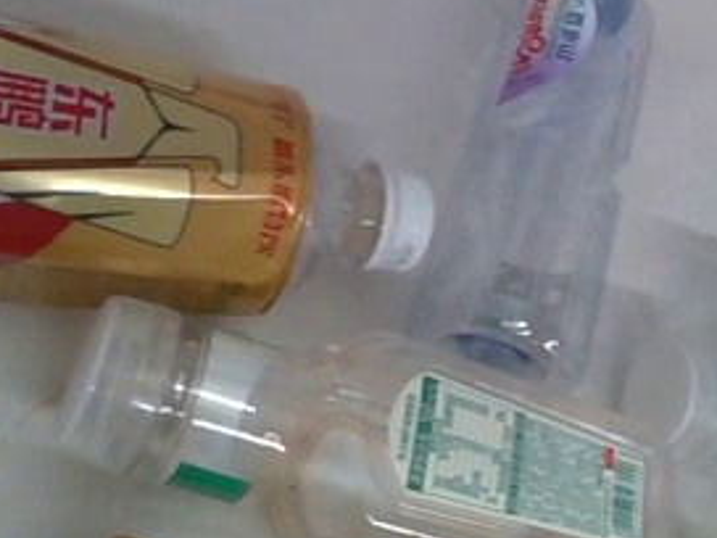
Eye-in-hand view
<question>Of pixel (312,251) and pixel (125,383), which is a longer way from the camera?
A: pixel (125,383) B: pixel (312,251)</question>
<answer>B</answer>
<question>Is it the case that pixel (104,396) lies farther from the camera than pixel (320,307)?
A: Yes B: No</question>
<answer>B</answer>
<question>Pixel (320,307) and pixel (396,494): distance?
A: 0.086 meters B: 0.042 meters</question>
<answer>A</answer>
<question>Give me the range from the camera to pixel (396,494).
A: 0.133 meters B: 0.258 meters C: 0.499 meters</question>
<answer>B</answer>
<question>So how far is pixel (125,383) from pixel (69,518)?
A: 0.086 meters B: 0.050 meters</question>
<answer>B</answer>
<question>How far from the camera would you say pixel (69,518) is?
A: 0.143 meters B: 0.543 meters C: 0.279 meters D: 0.074 meters</question>
<answer>C</answer>
<question>How far into the scene is pixel (333,407), counting from the camera?
A: 0.705 meters B: 0.264 meters C: 0.431 meters D: 0.161 meters</question>
<answer>B</answer>
